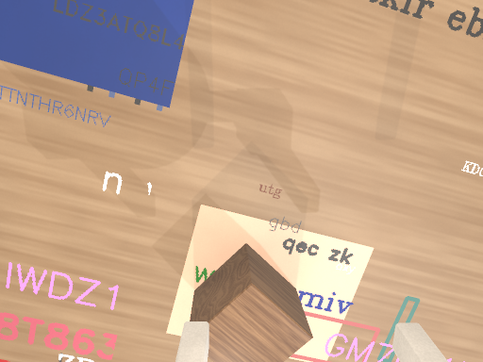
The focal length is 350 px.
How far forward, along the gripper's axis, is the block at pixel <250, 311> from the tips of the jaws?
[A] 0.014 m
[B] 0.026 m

[A] 0.014 m

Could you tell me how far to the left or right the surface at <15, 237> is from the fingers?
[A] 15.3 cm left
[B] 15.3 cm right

[A] 15.3 cm left

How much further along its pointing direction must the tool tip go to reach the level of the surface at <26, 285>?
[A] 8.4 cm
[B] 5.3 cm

[B] 5.3 cm

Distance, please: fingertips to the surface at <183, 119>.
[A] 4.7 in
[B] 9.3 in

[A] 4.7 in

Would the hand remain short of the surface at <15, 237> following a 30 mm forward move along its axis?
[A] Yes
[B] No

[A] Yes

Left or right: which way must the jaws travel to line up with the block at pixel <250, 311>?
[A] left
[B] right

[A] left

